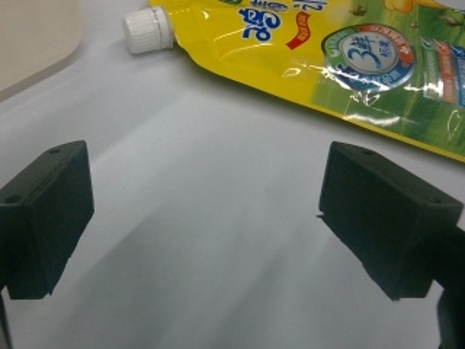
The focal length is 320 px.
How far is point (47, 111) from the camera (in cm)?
14.6
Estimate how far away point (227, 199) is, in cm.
12.6
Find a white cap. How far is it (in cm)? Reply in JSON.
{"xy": [147, 28], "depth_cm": 15.8}
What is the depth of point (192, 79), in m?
0.16
